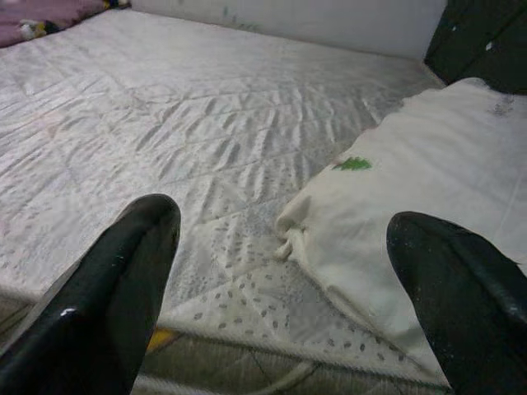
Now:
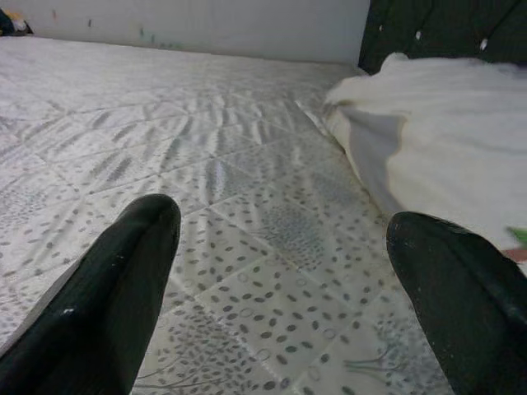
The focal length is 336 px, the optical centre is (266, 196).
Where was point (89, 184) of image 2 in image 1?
[216, 163]
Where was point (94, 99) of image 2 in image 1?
[199, 85]
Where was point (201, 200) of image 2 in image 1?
[294, 185]
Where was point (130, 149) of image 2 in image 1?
[237, 136]
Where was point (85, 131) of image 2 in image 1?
[201, 117]
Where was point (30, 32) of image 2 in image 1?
[130, 5]
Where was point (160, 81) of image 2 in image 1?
[247, 69]
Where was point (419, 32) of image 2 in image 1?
[491, 43]
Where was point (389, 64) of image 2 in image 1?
[452, 89]
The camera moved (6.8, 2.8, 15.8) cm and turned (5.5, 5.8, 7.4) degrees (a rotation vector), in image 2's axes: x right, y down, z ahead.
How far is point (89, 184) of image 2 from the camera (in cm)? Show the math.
Match in image 1: (216, 163)
Lens distortion: small
Without the rotation = (216, 163) rotated by (-5.5, -5.8, -7.4) degrees = (179, 204)
Disparity in x = 179 − 89 = 90 px
Pixels from centre = 179 − 266 = -87 px
Depth = (focal length × move right − pixels from centre × move ahead) / disparity = (336 × 6.8 − (-87) × 15.8) / 90 = (2284.8 − (-1374.6)) / 90 = 3659.4 / 90 = 40.7 cm
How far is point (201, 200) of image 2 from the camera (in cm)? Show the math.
Match in image 1: (294, 185)
Lens distortion: small
Without the rotation = (294, 185) rotated by (-5.5, -5.8, -7.4) degrees = (260, 216)
Disparity in x = 260 − 201 = 59 px
Pixels from centre = 260 − 266 = -6 px
Depth = (focal length × move right − pixels from centre × move ahead) / disparity = (336 × 6.8 − (-6) × 15.8) / 59 = (2284.8 − (-94.8)) / 59 = 2379.6 / 59 = 40.3 cm
